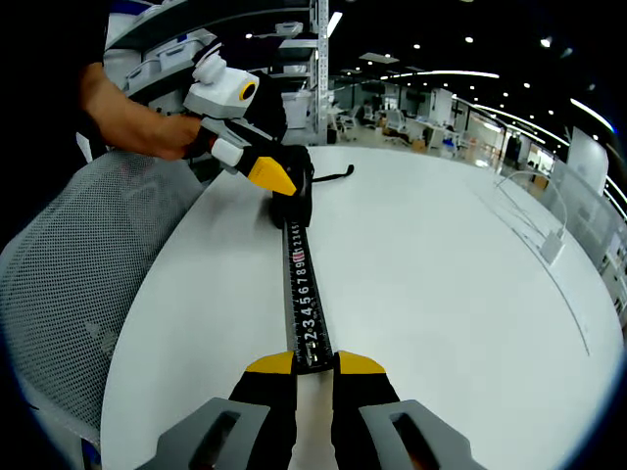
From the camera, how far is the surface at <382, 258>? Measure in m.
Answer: Around 0.20 m.
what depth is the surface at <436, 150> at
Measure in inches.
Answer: About 131 in.
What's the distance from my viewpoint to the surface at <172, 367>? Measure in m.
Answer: That's 0.11 m.
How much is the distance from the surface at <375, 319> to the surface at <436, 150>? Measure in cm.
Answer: Best guess: 445 cm.
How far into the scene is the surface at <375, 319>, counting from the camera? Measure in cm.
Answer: Close to 15 cm.
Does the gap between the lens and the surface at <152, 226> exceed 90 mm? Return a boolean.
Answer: True
